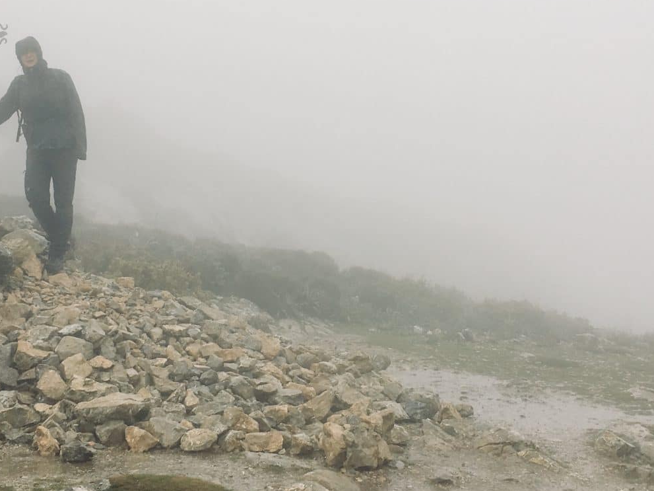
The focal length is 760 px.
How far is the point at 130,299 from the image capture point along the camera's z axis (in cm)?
1247

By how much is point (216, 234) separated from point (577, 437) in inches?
1874

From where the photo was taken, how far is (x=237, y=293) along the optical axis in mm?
22012

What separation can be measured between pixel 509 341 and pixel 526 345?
0.53 metres

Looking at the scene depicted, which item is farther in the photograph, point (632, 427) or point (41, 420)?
point (632, 427)

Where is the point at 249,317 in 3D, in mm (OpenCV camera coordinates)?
(-1938, 1735, 19124)

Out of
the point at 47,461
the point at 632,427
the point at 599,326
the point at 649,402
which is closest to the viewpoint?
the point at 47,461

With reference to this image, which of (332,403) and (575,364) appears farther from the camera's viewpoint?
(575,364)

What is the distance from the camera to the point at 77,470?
7320mm

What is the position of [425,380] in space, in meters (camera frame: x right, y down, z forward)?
(2.03, 2.73, 16.22)

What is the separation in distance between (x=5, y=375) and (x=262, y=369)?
359 centimetres

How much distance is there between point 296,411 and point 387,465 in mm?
1331

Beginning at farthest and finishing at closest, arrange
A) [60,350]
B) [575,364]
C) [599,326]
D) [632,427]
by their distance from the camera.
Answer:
1. [599,326]
2. [575,364]
3. [632,427]
4. [60,350]

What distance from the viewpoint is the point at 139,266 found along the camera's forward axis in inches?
692

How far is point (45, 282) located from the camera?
38.7ft

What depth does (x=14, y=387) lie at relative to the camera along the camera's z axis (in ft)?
29.0

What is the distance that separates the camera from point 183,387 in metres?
9.74

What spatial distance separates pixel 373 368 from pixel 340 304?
1154cm

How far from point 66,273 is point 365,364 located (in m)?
5.28

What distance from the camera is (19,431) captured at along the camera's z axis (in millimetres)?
8074

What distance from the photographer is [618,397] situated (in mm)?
16249

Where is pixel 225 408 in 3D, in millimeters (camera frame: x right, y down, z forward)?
(-1225, 1913, 9318)

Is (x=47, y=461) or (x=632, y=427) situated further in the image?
(x=632, y=427)
